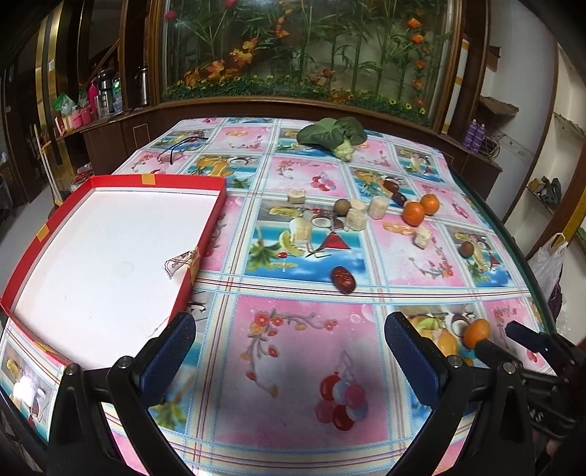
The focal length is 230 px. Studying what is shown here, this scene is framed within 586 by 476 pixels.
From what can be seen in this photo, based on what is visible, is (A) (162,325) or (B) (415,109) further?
(B) (415,109)

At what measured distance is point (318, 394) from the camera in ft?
0.447

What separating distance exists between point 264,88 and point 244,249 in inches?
47.84

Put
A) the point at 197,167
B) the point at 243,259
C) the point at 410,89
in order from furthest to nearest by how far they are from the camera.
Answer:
the point at 410,89
the point at 197,167
the point at 243,259

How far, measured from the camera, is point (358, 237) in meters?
0.257

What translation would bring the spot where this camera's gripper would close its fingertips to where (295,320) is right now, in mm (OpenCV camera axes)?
(4, 25, 48)

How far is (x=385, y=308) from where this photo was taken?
7.60 inches

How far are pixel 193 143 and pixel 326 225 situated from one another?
1.187 ft

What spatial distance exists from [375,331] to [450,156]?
146.0 cm

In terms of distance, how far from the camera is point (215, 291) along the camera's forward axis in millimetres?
191

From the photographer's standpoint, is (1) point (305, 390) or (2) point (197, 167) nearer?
(1) point (305, 390)

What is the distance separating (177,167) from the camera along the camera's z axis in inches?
13.74

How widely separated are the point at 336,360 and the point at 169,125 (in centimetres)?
148.8

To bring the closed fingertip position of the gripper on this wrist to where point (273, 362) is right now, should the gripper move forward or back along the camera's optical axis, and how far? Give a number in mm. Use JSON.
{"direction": "forward", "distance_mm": 22}

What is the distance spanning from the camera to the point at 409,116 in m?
1.062

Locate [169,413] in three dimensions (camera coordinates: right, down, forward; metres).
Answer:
(-0.085, 0.117, 0.110)

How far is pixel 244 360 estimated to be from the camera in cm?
15.0

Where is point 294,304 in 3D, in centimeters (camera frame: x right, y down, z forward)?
(0.3, 4.8, 19.0)

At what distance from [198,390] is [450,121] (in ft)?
6.019

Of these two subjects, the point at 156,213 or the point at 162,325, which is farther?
the point at 156,213

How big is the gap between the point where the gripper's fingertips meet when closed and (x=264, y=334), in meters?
0.053

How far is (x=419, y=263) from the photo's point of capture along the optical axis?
0.784 feet

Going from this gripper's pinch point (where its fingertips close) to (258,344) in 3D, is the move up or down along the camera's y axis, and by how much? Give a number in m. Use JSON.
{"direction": "down", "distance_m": 0.039}

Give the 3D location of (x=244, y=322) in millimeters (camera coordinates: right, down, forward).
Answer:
(-37, 60, 173)

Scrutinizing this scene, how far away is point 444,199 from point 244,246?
0.396 m

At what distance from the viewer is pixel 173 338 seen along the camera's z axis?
0.081 meters

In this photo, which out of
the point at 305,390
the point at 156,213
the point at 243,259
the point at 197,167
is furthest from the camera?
the point at 197,167
